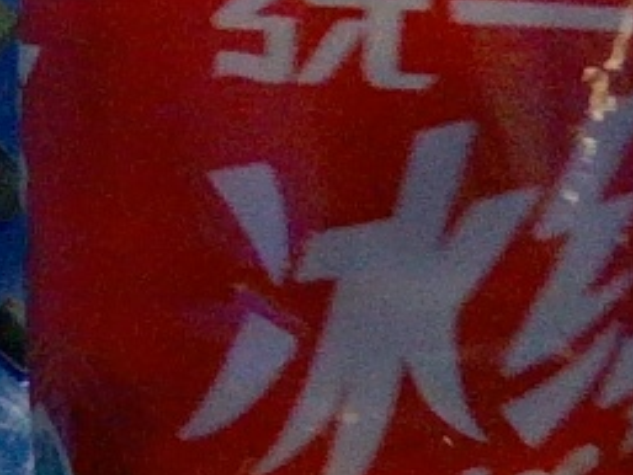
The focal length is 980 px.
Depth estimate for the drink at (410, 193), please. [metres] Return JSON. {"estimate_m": 0.060}
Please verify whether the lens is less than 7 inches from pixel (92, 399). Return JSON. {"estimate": true}
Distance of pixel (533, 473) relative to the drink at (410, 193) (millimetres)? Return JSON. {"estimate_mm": 22}
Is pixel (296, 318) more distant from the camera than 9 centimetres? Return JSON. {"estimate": false}
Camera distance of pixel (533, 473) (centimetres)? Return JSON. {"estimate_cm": 6.7}
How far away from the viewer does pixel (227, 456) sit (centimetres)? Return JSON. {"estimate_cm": 6.6}
